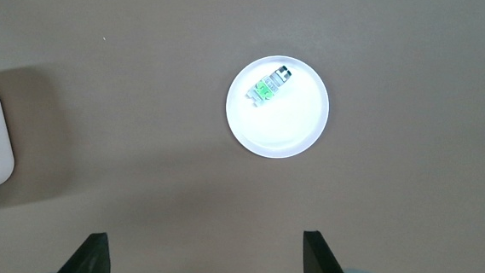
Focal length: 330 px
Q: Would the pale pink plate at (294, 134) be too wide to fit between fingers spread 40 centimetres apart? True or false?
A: False
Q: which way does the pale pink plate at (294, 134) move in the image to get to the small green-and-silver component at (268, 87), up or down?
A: Up
